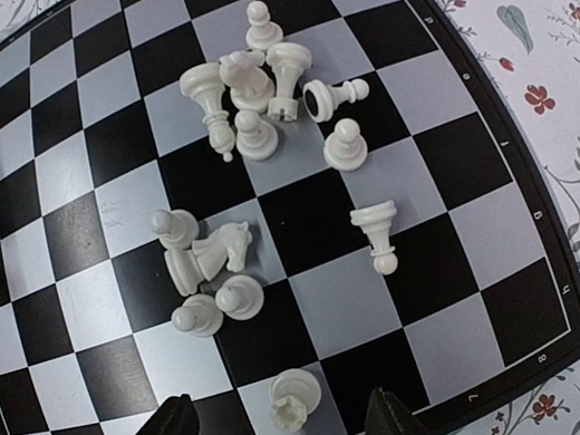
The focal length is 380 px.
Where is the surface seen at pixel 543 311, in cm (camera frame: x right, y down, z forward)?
(9.7, 3.6, 12.0)

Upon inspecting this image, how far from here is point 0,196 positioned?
0.154m

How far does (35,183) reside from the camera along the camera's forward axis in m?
0.152

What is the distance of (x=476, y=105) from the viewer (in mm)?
138

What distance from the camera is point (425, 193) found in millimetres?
133

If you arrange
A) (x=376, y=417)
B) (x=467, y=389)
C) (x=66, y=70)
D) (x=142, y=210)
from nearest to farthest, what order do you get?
1. (x=376, y=417)
2. (x=467, y=389)
3. (x=142, y=210)
4. (x=66, y=70)

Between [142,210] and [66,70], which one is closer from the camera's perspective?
[142,210]

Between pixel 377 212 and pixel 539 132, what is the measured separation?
0.102m

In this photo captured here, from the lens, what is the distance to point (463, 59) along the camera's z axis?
0.466 ft

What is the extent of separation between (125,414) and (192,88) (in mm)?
131

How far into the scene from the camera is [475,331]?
123 millimetres

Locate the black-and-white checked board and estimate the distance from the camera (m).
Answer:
[451, 344], 0.123 m

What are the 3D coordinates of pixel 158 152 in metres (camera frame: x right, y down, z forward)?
(-0.053, -0.027, 0.147)

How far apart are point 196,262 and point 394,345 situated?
0.243 feet

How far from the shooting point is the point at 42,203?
0.150 m

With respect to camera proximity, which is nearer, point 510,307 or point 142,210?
point 510,307

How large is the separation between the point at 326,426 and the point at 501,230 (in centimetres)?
9.6

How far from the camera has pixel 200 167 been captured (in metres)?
0.144
